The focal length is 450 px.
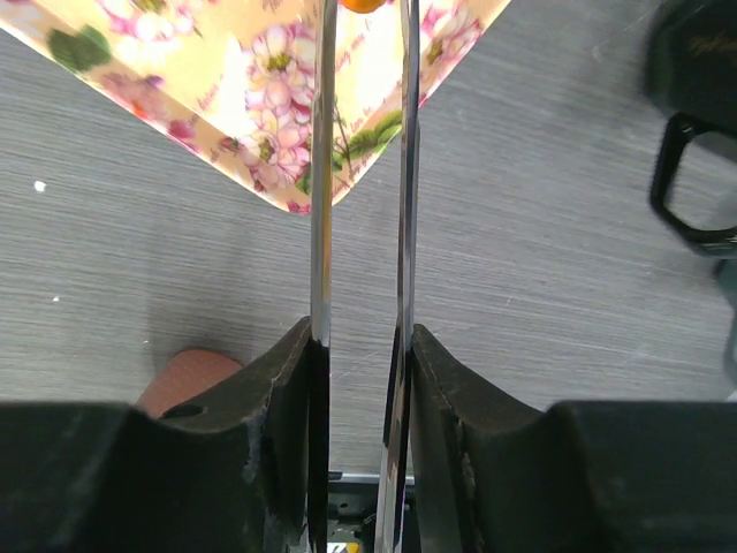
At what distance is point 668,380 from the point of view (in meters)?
0.360

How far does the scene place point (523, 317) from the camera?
0.295 meters

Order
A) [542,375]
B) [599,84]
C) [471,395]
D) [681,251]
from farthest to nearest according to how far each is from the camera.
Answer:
[542,375] → [681,251] → [599,84] → [471,395]

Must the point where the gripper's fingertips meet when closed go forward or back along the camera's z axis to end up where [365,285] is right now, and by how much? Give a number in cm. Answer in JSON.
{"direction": "forward", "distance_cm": 11.1}

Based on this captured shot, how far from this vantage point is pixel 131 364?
26.2 cm

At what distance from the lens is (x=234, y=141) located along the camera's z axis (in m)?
0.203

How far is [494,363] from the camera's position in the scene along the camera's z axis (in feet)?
1.030

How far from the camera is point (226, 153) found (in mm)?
197

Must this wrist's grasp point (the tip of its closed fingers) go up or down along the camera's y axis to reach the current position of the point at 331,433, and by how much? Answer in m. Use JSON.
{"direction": "down", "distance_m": 0.096}

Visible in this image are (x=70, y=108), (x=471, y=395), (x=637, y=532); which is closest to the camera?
(x=637, y=532)

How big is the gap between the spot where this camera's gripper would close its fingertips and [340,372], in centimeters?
15.2

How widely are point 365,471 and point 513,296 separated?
7.27 inches

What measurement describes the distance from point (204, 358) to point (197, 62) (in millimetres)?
154

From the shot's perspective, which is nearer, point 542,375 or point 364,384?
point 364,384

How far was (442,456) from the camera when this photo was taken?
0.066 m

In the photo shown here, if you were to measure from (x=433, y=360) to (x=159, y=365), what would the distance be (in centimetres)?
21.6

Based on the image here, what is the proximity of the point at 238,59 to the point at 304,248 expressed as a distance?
95 millimetres

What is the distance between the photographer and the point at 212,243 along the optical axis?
9.09 inches

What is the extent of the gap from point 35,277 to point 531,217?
26.3 centimetres

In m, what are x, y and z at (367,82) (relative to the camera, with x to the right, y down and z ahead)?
(-0.001, -0.086, 0.199)

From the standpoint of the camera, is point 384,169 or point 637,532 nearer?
point 637,532

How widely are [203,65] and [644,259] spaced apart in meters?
0.275

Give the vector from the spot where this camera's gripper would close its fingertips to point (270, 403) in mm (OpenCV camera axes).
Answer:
(-15, 4, -71)

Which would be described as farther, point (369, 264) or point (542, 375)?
point (542, 375)

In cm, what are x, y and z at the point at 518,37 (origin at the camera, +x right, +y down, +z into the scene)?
(6.7, -10.8, 20.2)

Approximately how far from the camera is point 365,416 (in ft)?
1.053

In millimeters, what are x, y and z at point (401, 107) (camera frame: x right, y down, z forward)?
(14, -74, 199)
